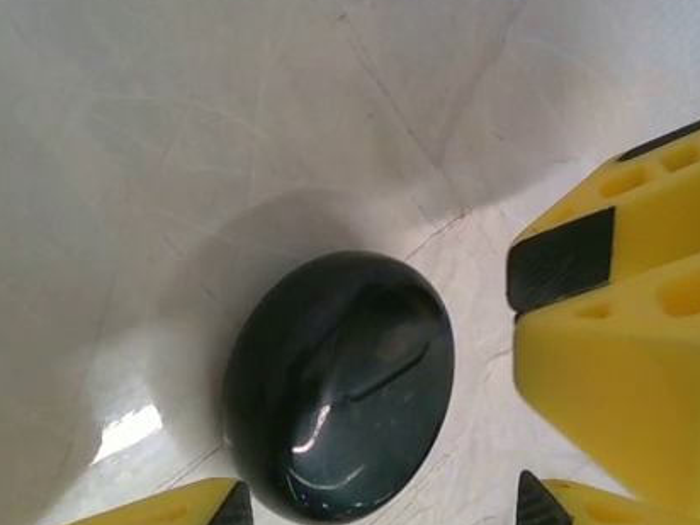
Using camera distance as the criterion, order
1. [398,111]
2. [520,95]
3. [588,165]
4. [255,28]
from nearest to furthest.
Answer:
1. [255,28]
2. [398,111]
3. [520,95]
4. [588,165]

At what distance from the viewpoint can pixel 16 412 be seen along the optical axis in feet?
0.296

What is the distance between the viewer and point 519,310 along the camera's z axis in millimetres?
135

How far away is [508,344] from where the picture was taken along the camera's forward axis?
18.7cm

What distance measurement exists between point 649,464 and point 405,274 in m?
0.052

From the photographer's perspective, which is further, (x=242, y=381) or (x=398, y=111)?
(x=398, y=111)

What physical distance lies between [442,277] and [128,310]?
0.260 feet

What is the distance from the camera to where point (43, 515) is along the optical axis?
9.6 centimetres

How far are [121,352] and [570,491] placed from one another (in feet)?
0.216

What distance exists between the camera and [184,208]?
10.4 cm

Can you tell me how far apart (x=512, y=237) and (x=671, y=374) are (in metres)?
0.098

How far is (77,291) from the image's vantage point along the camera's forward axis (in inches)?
3.69

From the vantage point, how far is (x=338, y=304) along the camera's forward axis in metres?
0.111

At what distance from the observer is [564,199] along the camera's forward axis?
13.6cm

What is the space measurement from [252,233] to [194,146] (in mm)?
18

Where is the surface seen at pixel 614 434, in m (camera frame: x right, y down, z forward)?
(0.038, 0.025, 0.095)

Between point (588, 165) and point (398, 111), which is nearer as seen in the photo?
point (398, 111)

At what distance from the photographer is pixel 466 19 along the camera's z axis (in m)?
0.148

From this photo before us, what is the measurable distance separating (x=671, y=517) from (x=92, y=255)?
81 millimetres

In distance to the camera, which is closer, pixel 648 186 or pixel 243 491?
pixel 243 491

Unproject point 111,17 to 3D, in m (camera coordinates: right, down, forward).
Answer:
(-0.032, -0.033, 0.091)

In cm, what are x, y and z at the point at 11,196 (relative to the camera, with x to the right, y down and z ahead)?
(-4.3, -0.8, 8.6)

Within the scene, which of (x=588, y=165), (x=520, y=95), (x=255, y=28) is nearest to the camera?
(x=255, y=28)
